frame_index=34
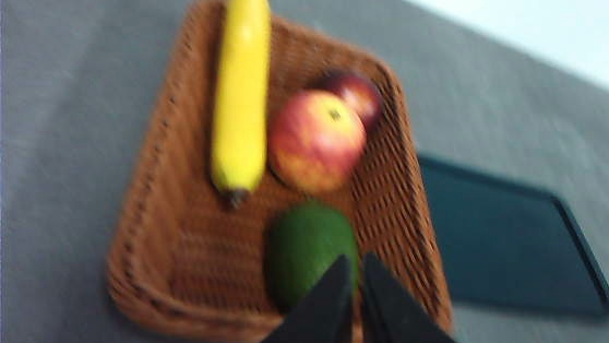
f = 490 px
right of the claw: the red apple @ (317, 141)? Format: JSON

{"value": false}

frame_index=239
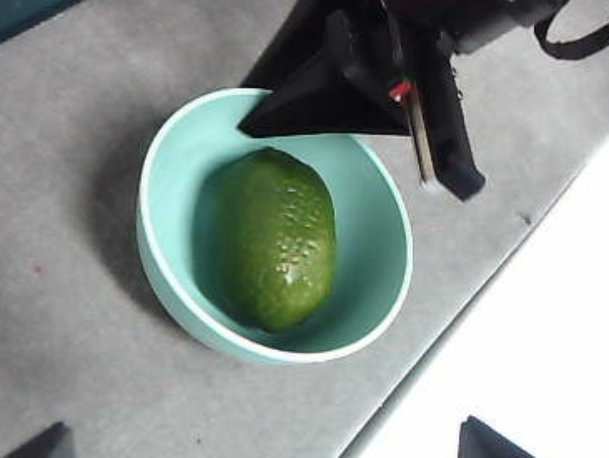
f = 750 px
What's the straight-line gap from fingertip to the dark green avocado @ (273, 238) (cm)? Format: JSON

{"value_cm": 19.3}

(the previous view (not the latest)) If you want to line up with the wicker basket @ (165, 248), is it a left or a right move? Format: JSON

{"value": "left"}

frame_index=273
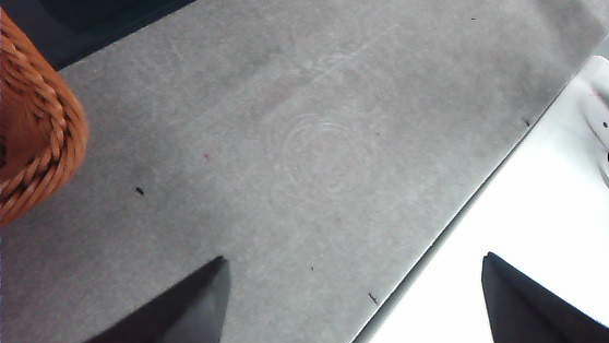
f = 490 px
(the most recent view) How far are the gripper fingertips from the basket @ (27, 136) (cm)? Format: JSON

{"value_cm": 20.0}

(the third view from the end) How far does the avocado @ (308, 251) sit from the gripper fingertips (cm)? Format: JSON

{"value_cm": 17.7}

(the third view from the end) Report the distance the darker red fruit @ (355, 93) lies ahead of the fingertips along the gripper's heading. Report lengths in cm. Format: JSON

{"value_cm": 28.4}

